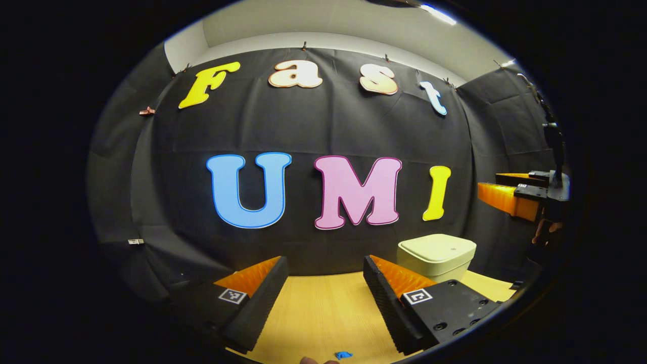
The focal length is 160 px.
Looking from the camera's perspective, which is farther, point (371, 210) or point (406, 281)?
point (371, 210)

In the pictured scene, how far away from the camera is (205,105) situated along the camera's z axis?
482 mm

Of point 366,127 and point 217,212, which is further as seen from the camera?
point 366,127

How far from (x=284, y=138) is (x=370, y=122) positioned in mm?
364

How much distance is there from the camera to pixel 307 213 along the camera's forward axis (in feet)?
1.92

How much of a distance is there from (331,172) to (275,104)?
0.38m

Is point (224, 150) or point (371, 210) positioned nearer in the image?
point (224, 150)

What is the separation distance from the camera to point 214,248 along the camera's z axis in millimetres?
549

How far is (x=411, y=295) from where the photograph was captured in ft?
0.20

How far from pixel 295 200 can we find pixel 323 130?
0.32 meters

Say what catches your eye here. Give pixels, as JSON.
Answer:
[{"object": "small blue scrap", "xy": [343, 354]}, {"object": "wooden desktop", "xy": [323, 313]}]

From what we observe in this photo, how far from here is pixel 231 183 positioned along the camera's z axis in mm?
516

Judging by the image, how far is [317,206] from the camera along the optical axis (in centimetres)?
59.0

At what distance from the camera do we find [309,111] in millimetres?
569

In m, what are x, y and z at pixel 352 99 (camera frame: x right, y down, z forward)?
(0.122, -0.428, 0.602)

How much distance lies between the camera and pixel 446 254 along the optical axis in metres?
0.29

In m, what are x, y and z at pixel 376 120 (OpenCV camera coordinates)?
(0.227, -0.325, 0.622)

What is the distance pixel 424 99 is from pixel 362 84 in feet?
1.34
